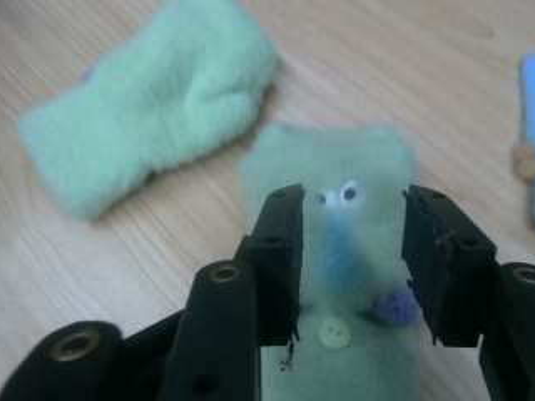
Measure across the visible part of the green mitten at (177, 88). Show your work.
True size ≈ 10.9 cm
Opposite edges: (48, 189), (257, 26)
Apparent size = √((257 - 48)² + (189 - 26)²) = 265 px
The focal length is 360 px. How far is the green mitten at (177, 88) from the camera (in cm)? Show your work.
Depth = focal length · true size / apparent size = 360 · 10.9 / 265 = 14.8 cm
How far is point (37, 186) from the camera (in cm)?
15.8
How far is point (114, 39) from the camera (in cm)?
19.0
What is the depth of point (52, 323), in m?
0.138
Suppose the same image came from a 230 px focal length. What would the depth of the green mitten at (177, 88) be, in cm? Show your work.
Depth = focal length · true size / apparent size = 230 · 10.9 / 265 = 9.5 cm
